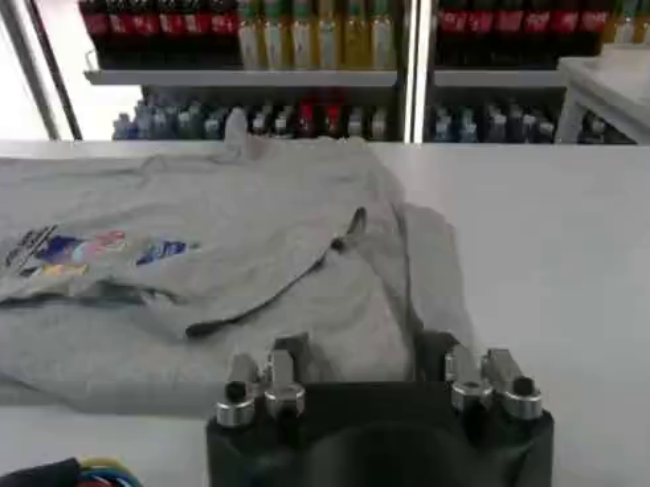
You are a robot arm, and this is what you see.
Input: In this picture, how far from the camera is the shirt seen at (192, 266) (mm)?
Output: 317
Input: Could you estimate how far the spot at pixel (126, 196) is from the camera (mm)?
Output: 436
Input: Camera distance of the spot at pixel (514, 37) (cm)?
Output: 111.3
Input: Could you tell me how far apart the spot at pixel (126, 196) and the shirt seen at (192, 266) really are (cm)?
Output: 16.6
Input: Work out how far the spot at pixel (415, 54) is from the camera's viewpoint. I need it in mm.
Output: 1045
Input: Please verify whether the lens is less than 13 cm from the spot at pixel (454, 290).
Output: nope
